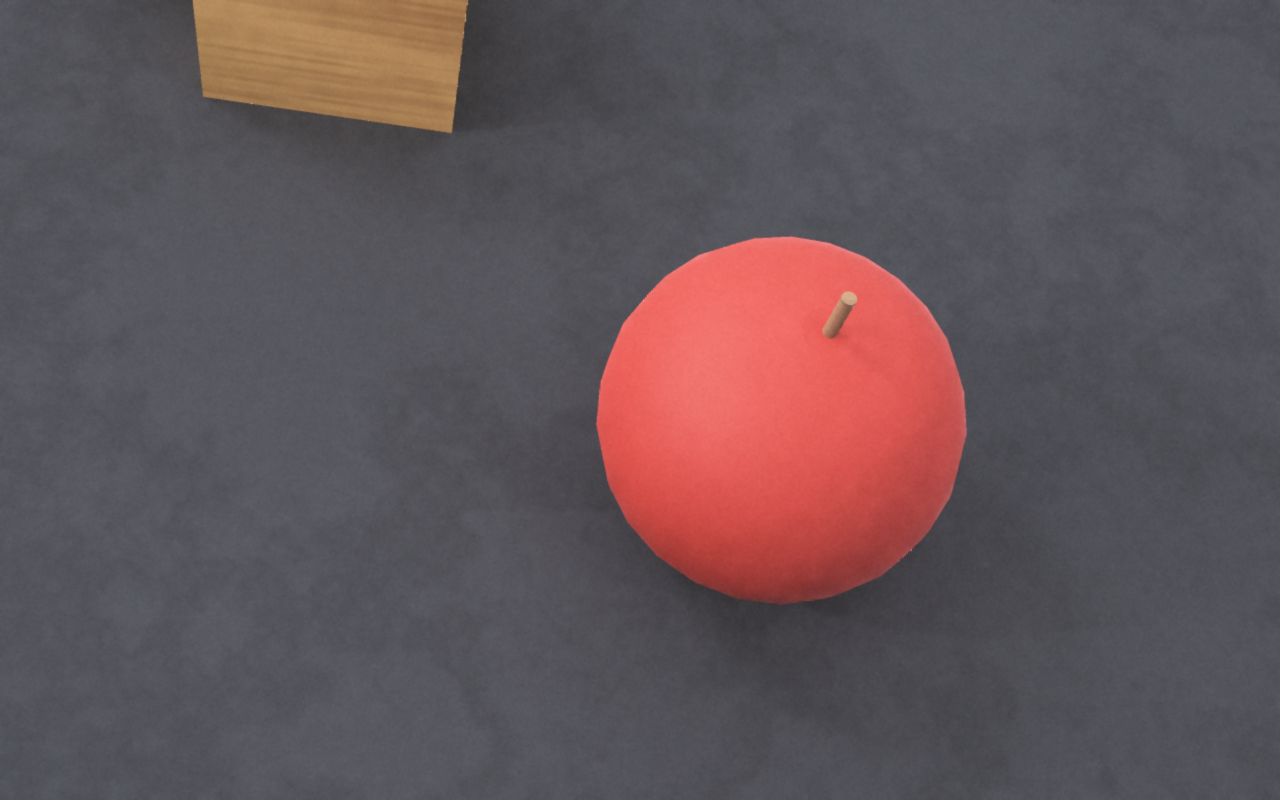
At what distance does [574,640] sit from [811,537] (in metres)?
0.055

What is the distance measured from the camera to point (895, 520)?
0.776 feet

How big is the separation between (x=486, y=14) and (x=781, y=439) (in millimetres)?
153

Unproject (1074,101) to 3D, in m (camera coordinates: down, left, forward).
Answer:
(-0.073, -0.107, 0.355)

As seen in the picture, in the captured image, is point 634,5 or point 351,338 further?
point 634,5

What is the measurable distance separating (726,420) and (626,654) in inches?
2.28

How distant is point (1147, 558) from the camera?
0.968 feet

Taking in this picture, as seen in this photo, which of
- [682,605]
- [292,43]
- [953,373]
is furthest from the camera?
[292,43]

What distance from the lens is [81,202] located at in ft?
0.945

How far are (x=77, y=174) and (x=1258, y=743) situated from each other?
0.259 metres

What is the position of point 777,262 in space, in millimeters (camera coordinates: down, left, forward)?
(-23, -23, 242)

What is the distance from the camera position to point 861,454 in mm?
229

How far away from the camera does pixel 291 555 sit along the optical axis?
26.1 cm

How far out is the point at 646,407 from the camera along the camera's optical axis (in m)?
0.237

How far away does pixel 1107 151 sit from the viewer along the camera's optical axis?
1.145 ft

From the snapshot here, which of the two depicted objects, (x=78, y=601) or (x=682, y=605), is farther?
(x=682, y=605)

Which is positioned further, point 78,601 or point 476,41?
point 476,41

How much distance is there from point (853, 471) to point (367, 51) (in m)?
0.137

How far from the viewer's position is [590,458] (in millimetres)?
282

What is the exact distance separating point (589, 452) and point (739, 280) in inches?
2.32

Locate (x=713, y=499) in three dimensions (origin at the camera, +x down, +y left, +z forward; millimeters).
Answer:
(16, -12, 232)

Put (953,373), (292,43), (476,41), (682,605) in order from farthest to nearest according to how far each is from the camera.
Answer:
(476,41), (292,43), (682,605), (953,373)

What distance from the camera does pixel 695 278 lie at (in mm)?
244
